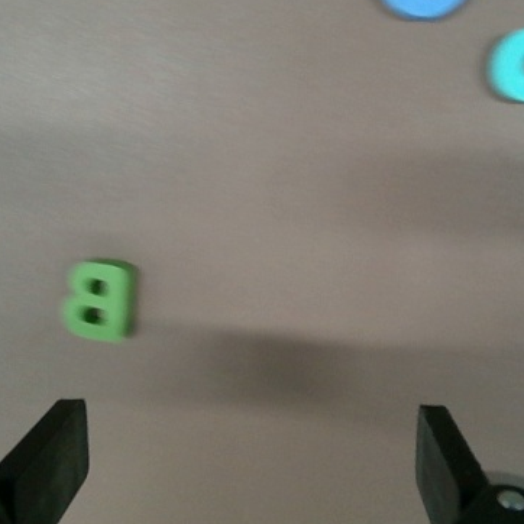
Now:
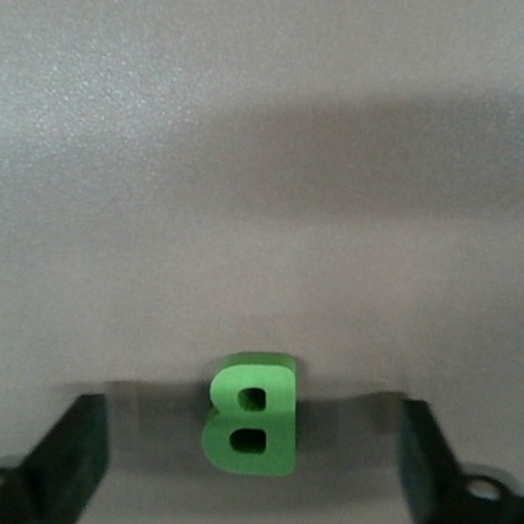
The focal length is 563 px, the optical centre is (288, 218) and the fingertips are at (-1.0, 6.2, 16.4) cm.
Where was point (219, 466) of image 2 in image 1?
[72, 330]
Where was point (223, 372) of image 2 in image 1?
[76, 265]
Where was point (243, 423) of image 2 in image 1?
[90, 302]
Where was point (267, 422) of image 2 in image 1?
[106, 304]
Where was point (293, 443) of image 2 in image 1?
[122, 321]
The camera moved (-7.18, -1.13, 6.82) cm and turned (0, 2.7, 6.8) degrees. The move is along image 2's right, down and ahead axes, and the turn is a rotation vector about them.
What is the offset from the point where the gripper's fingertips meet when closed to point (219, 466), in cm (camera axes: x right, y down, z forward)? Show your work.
Same point in image 1: (72, 330)
Lens distortion: small
Corrected for the turn = (72, 330) rotated by (0, -2.7, -6.8) degrees = (56, 359)
Parallax in x = 56 - 219 = -163 px
Pixels from centre = 56 - 288 = -232 px
Depth = (focal length × move right - pixels from centre × move ahead) / parallax = (563 × (-7.18) - (-232) × 6.82) / (-163) = (-4042.34 - (-1582.24)) / (-163) = -2460.1 / (-163) = 15.1 cm
Right of the camera = (x - centre x) × depth / focal length = (219 - 288) × 15.1 / 563 = -1.9 cm
Down from the camera = (y - centre y) × depth / focal length = (466 - 218) × 15.1 / 563 = 6.7 cm
From the fingertips = (right, down, depth) - fingertips = (-1.9, 6.7, 15.1) - (-1.0, 6.2, 16.4) = (-0.9, 0.5, -1.3) cm
If I closed now, would that point be between the fingertips? yes
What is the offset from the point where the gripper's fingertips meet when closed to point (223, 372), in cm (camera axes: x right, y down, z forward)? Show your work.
Same point in image 1: (76, 265)
Lens distortion: small
Corrected for the turn = (76, 265) rotated by (0, -2.7, -6.8) degrees = (52, 293)
Parallax in x = 52 - 223 = -171 px
Pixels from centre = 52 - 288 = -236 px
Depth = (focal length × move right - pixels from centre × move ahead) / parallax = (563 × (-7.18) - (-236) × 6.82) / (-171) = (-4042.34 - (-1609.52)) / (-171) = -2432.82 / (-171) = 14.2 cm
Right of the camera = (x - centre x) × depth / focal length = (223 - 288) × 14.2 / 563 = -1.6 cm
Down from the camera = (y - centre y) × depth / focal length = (372 - 218) × 14.2 / 563 = 3.9 cm
From the fingertips = (right, down, depth) - fingertips = (-1.6, 3.9, 14.2) - (-1.0, 6.2, 16.4) = (-0.6, -2.3, -2.2) cm
If I closed now, would that point be between the fingertips? no
